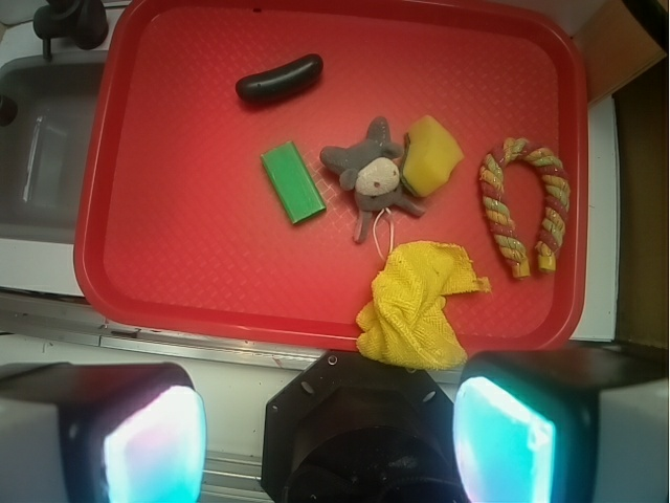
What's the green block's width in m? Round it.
0.03
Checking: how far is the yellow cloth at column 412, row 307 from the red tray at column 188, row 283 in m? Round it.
0.18
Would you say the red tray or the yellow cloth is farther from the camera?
red tray
